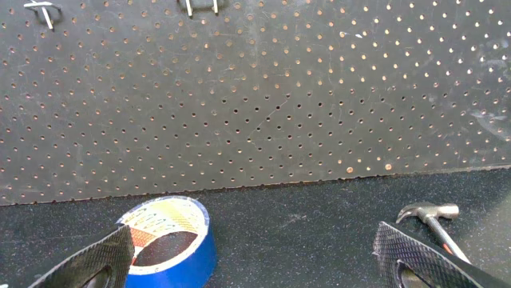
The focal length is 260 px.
The along-axis distance from the fingertips to the tape at (172, 214) works out to 13.3 centimetres.
Compared with the fingertips, the pegboard at (279, 91) sits off to the side by 2.6 centimetres right.
The side of the gripper that the hammer at (428, 211) is on is the right.
Compared with the fingertips, the tape at (172, 214) sits off to the side by 8.8 centimetres left.
The approach-axis offset between the TCP and the hammer at (428, 211) is 14.0 centimetres.
Ignoring sideways offset, the pegboard at (279, 91) is ahead of the fingertips along the tool axis by 23.2 centimetres.
